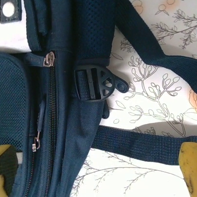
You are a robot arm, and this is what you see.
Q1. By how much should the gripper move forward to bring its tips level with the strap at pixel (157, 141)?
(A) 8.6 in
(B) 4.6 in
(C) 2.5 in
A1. C

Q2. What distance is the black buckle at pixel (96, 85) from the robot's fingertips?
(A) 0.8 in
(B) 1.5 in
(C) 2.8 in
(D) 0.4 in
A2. C

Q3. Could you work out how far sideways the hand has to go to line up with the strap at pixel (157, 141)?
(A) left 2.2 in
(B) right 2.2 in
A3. B

